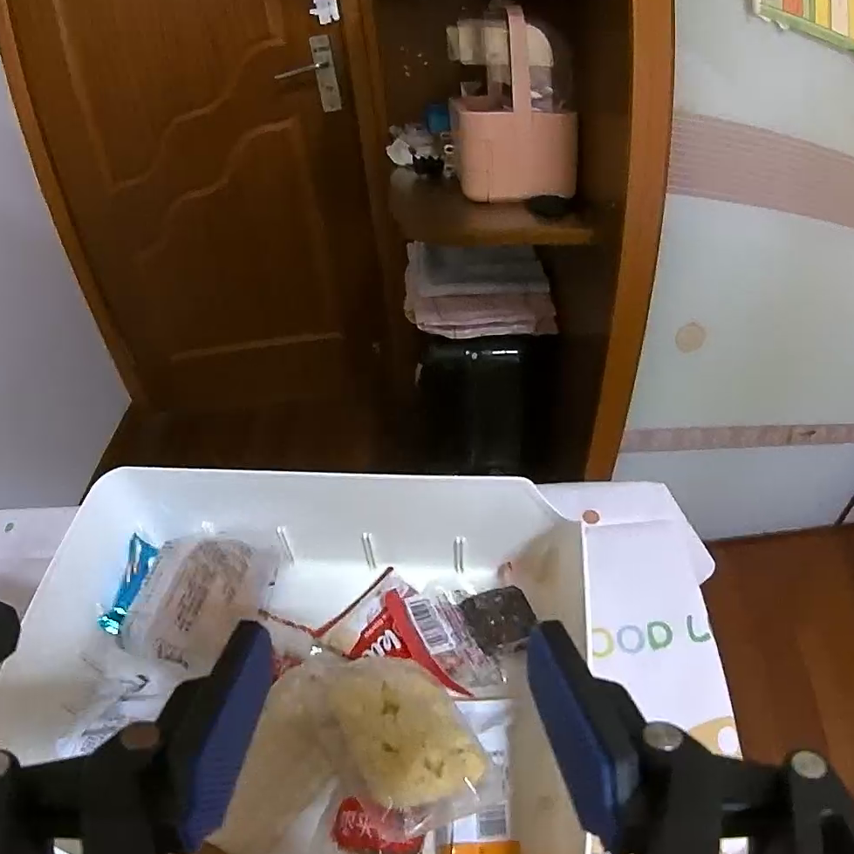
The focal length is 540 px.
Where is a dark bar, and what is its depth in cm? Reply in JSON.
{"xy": [498, 619], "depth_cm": 30.6}
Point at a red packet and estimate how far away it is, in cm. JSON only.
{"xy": [397, 636], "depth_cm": 30.7}
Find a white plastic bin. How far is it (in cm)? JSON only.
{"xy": [540, 822], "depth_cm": 21.7}
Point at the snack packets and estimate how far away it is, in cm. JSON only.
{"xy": [406, 728], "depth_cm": 23.7}
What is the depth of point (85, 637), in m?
0.308
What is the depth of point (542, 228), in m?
0.655
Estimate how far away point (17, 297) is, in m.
1.007
